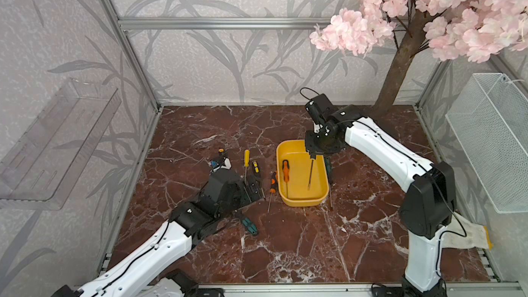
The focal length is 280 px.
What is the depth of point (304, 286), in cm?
79.0
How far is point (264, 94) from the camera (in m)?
1.231
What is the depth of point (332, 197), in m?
0.947
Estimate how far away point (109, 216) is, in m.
0.944
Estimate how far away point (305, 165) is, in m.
1.020
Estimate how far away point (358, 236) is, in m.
0.867
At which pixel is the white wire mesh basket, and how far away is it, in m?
(514, 150), 0.643 m
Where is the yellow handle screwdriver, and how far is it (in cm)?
(246, 154), 104.7 cm
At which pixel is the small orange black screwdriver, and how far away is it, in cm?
(274, 176), 98.5 cm
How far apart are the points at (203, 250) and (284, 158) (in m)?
0.407
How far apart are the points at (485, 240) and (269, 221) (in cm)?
66.7
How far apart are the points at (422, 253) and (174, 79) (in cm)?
105.1
